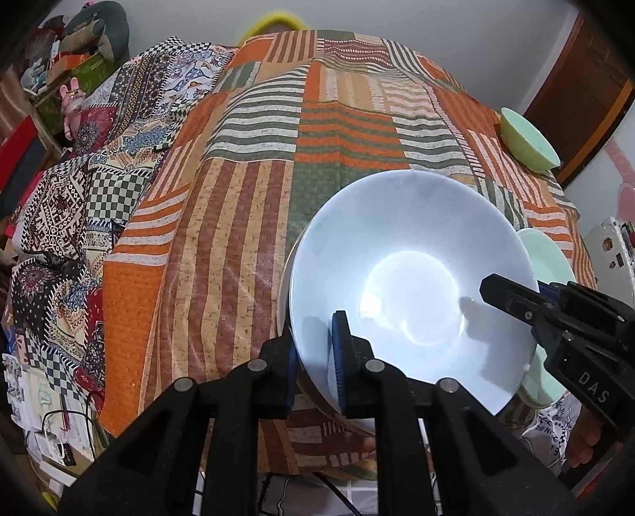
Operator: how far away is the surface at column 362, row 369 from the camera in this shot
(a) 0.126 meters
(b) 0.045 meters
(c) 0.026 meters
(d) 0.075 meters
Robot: d
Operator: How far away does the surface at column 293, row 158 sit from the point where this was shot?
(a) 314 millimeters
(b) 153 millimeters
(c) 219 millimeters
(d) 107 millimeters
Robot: c
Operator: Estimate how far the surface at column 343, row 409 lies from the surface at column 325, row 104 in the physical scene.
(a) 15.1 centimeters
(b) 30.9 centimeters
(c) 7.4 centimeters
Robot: b
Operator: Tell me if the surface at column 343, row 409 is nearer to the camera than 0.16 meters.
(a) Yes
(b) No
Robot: a
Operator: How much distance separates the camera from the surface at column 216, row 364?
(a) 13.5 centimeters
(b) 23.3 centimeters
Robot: a
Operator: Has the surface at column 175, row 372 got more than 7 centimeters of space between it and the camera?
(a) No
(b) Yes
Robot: b
